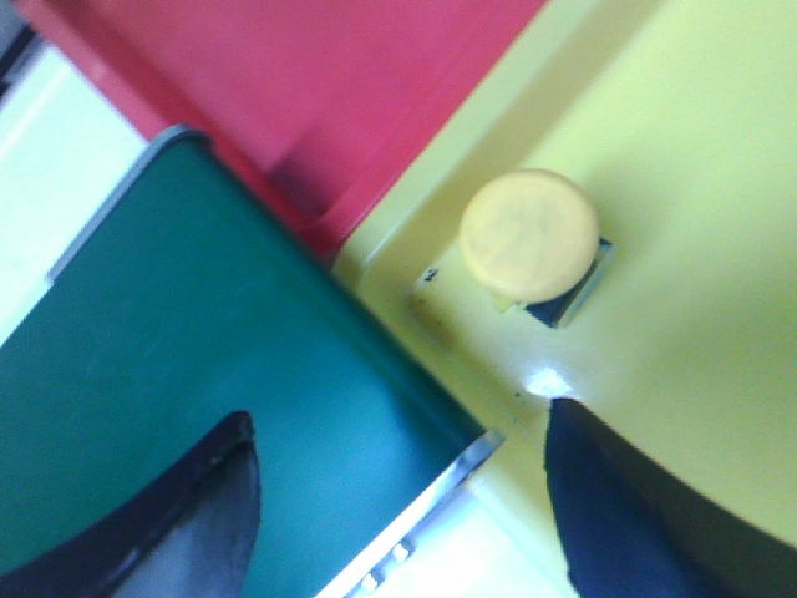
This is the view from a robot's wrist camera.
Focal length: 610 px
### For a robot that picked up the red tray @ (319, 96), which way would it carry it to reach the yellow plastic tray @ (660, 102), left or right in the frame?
Right

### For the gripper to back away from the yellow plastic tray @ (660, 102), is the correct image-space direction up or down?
Down

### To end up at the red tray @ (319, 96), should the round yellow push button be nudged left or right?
Left

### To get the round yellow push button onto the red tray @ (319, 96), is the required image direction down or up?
Up

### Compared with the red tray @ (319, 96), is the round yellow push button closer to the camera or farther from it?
Closer

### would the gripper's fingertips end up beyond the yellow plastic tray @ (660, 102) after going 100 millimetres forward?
Nope

